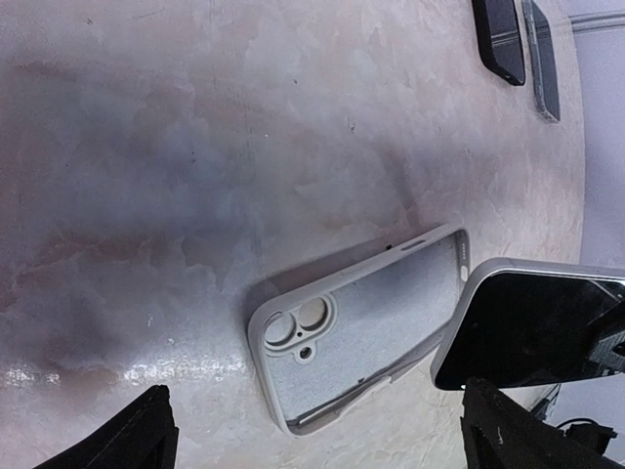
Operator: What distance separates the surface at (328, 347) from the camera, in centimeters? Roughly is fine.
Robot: The depth is 17 cm.
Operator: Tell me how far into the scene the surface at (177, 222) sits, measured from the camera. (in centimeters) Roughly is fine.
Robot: The surface at (177, 222) sits about 12 cm away.
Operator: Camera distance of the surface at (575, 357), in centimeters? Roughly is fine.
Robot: I'd say 13 cm.
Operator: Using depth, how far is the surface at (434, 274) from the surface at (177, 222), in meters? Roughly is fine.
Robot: About 0.16 m.
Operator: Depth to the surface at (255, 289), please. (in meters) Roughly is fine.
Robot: The depth is 0.14 m.
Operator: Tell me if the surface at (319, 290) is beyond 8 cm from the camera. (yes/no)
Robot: yes
